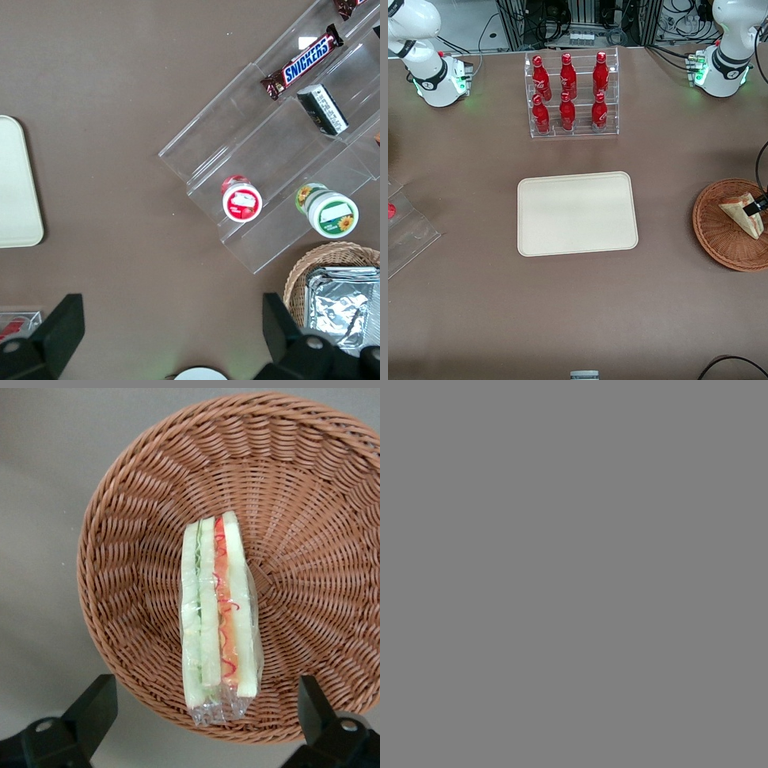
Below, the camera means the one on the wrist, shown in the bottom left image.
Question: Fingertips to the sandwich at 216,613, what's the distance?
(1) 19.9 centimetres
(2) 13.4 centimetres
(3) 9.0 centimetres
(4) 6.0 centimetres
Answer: 4

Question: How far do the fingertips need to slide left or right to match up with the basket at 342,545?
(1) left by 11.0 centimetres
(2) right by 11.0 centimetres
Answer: 2

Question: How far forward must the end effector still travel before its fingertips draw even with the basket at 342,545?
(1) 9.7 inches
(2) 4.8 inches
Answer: 2

